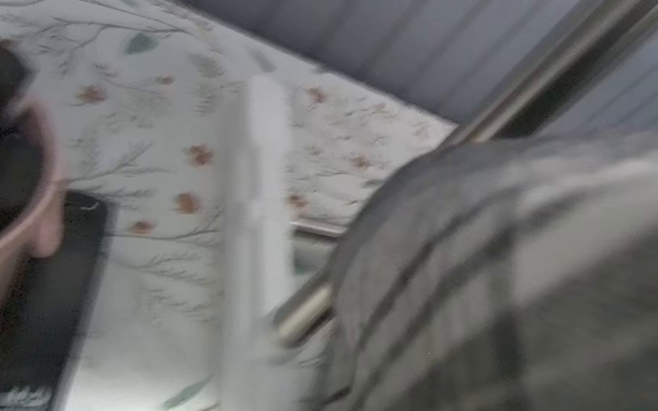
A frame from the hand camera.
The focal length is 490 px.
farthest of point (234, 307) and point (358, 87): Point (358, 87)
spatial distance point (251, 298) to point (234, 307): 13 mm
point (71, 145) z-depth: 332 mm
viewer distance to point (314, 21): 478 mm
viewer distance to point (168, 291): 316 mm
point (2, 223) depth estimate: 187 mm
